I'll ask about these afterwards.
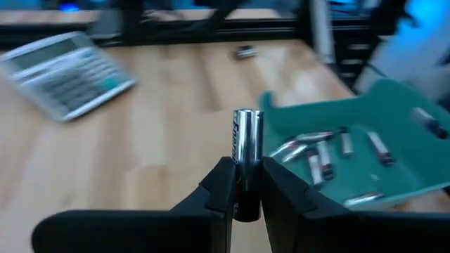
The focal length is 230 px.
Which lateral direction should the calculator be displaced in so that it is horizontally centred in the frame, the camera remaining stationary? right
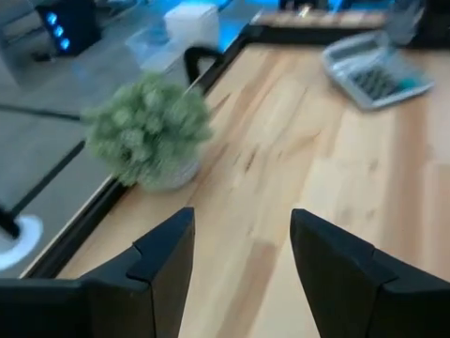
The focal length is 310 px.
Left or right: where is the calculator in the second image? right
